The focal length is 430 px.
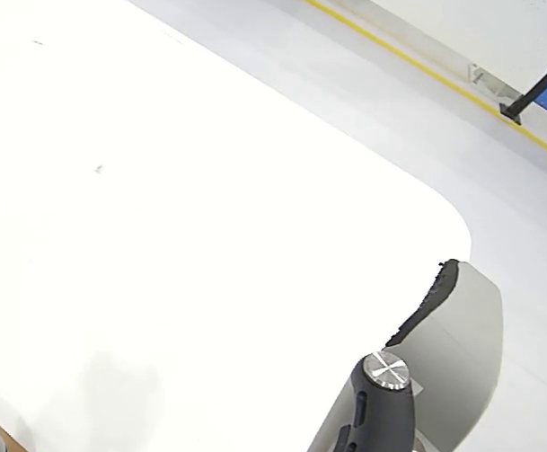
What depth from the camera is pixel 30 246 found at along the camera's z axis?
9.26 inches

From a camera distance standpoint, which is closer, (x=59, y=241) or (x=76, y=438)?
(x=76, y=438)

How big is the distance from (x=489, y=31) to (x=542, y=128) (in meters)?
0.68

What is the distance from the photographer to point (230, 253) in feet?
0.99

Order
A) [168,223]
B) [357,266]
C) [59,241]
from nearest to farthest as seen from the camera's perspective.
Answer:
[59,241]
[168,223]
[357,266]

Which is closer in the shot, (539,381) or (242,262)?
(242,262)

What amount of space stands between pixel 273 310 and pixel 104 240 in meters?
0.12

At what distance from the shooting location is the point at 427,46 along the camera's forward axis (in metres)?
2.85

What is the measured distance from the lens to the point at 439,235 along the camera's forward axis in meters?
0.43

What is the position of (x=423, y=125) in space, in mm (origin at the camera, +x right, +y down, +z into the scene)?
(673, -464, 2214)

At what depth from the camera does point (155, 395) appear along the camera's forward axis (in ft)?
0.71

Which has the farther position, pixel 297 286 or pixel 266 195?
pixel 266 195

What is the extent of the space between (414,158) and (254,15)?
1.03 meters

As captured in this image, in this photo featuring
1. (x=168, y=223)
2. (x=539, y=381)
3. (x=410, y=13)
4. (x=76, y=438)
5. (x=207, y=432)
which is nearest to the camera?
(x=76, y=438)

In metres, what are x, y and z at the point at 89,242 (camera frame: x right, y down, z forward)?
(-0.120, 0.011, 0.255)

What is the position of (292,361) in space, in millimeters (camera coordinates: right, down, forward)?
(7, 86, 269)

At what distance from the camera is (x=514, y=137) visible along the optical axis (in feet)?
8.66

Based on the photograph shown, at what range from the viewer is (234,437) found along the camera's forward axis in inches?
8.81

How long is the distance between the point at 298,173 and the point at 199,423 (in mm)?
237

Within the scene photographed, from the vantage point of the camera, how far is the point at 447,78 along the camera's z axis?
2.74 m

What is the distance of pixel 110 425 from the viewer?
197 millimetres

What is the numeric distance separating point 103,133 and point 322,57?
2.04 m

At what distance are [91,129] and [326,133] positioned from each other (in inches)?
9.36
